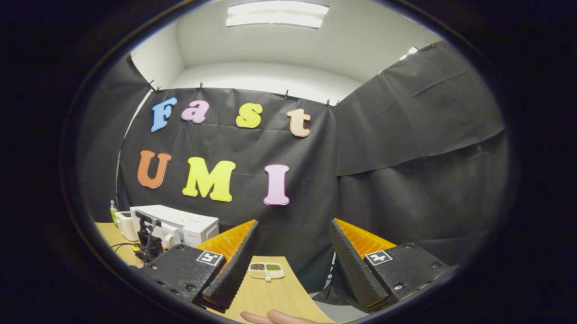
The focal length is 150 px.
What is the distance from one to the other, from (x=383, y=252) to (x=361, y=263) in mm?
17

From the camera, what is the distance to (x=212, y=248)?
0.260 ft

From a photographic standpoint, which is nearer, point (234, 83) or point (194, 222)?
point (194, 222)

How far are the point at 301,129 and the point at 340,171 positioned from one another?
0.49m

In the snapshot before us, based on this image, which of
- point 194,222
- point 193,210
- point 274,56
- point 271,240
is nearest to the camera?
point 194,222

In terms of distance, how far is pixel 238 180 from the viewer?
0.92m

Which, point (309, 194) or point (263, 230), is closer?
point (263, 230)

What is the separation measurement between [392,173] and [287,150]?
2.409 ft

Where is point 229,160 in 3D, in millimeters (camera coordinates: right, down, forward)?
(-422, -35, 938)

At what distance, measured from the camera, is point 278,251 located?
0.86 m

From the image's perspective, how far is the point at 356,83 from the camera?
2062 mm

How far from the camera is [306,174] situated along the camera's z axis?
3.506ft

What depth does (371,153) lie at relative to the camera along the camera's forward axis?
0.78 m

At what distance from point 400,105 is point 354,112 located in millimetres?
426

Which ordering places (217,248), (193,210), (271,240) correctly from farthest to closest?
(271,240) → (193,210) → (217,248)

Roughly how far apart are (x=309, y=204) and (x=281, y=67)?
2.11 meters

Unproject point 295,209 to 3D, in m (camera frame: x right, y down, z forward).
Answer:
(0.034, 0.359, 0.989)

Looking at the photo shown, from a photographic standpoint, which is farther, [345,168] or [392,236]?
[345,168]

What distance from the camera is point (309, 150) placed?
1082mm

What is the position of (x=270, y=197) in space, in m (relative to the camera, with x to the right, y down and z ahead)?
(-0.137, 0.244, 0.942)

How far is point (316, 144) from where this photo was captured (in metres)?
1.12

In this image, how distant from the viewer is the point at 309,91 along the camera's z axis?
1291mm

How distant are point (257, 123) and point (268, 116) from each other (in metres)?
0.12
